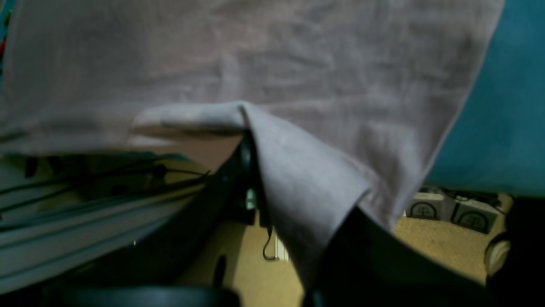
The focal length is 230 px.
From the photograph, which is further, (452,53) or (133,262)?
(452,53)

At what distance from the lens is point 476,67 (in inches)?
4.50

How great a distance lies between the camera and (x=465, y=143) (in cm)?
12.0

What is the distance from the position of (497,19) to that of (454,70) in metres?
0.028

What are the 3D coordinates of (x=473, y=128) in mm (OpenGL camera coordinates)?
(102, 13, -119)

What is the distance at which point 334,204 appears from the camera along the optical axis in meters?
0.073

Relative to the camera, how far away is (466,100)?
0.117 meters

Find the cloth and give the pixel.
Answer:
(298, 178)

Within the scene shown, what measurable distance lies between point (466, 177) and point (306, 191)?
0.329 ft

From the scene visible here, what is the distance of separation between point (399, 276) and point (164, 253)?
5.1 cm

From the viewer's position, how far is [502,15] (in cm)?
10.8

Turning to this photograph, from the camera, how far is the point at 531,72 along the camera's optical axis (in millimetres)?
107

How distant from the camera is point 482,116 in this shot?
0.117 m

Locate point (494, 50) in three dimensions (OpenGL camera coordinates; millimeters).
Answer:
(108, 50, -112)

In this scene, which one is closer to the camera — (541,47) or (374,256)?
(374,256)

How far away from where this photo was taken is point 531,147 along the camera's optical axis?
11.0 cm
